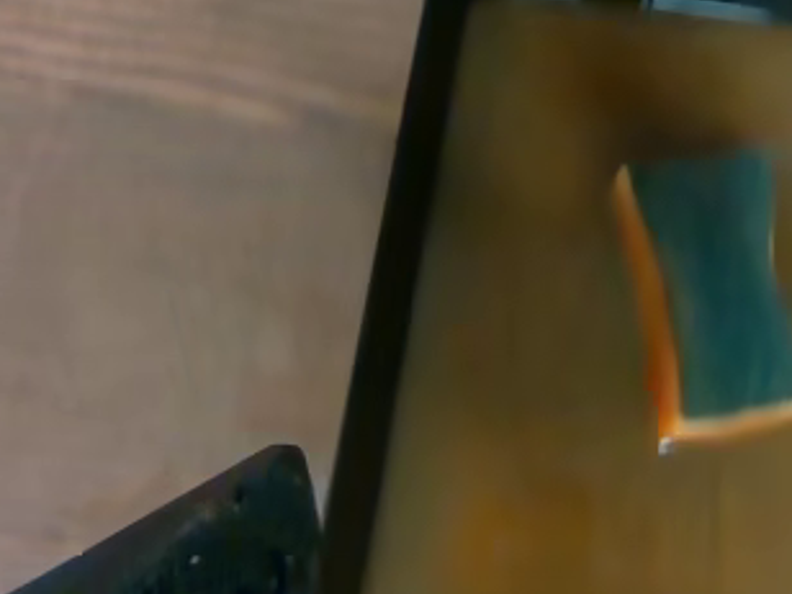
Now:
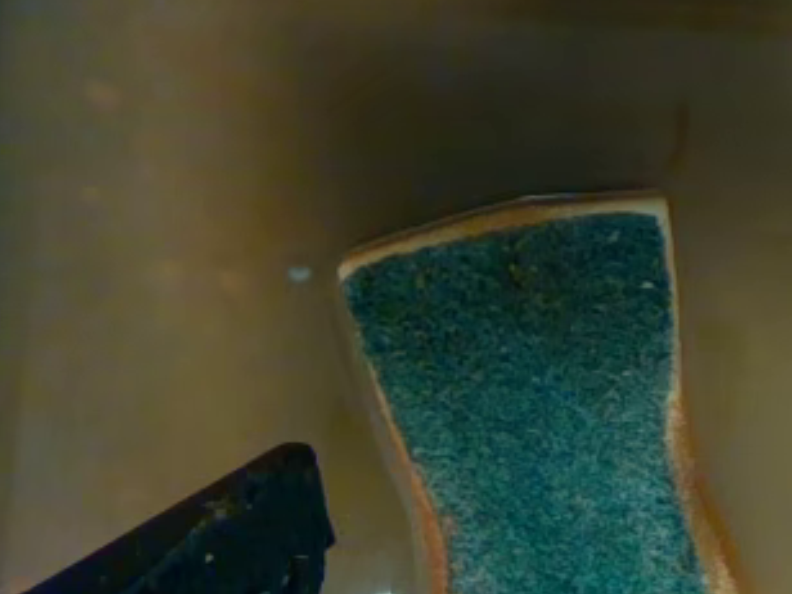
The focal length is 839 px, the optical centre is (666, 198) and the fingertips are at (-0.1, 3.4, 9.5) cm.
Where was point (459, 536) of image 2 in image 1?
[675, 285]
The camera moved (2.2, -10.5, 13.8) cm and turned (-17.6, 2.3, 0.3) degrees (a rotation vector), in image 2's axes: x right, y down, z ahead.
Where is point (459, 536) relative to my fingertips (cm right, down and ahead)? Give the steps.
In image 1: (675, 285)
Lens distortion: small
Without the rotation = (675, 285) rotated by (17.6, -2.3, -0.3) degrees = (641, 25)
Disparity in y = 25 - 536 = -511 px
Pixels from centre = 25 - 198 = -173 px
Depth = (focal length * move down - pixels from centre * move ahead) / disparity = (839 * (-10.5) - (-173) * 13.8) / (-511) = (-8809.5 - (-2387.4)) / (-511) = -6422.1 / (-511) = 12.6 cm
Right of the camera = (x - centre x) * depth / focal length = (459 - 666) * 12.6 / 839 = -3.1 cm
Down from the camera = (y - centre y) * depth / focal length = (536 - 198) * 12.6 / 839 = 5.1 cm
From the fingertips = (right, down, depth) - fingertips = (-3.1, 5.1, 12.6) - (-0.1, 3.4, 9.5) = (-3.0, 1.7, 3.1) cm
If I closed now, would that point be between the fingertips? no
